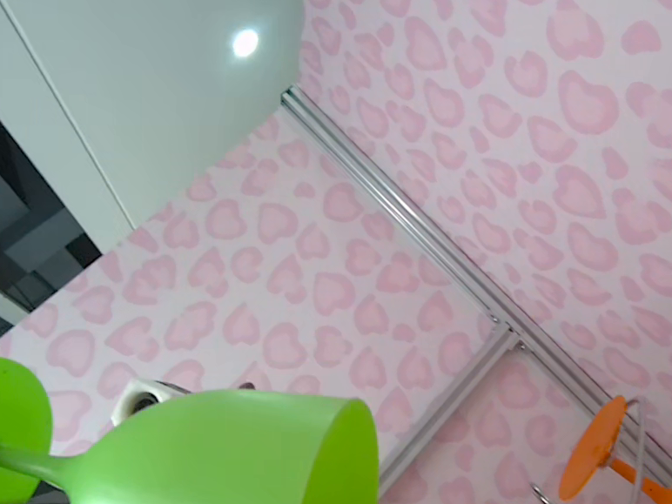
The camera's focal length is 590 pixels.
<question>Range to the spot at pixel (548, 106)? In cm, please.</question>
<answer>Around 65.4 cm.</answer>
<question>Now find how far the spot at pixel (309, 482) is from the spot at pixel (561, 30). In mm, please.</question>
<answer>I'd say 554 mm.</answer>
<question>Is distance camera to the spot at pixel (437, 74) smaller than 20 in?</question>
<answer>no</answer>
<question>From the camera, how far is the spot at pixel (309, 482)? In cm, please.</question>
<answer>Roughly 16.6 cm.</answer>
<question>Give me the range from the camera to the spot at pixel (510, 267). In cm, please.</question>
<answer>Roughly 90.2 cm.</answer>
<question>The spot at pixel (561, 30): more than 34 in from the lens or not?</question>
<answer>no</answer>
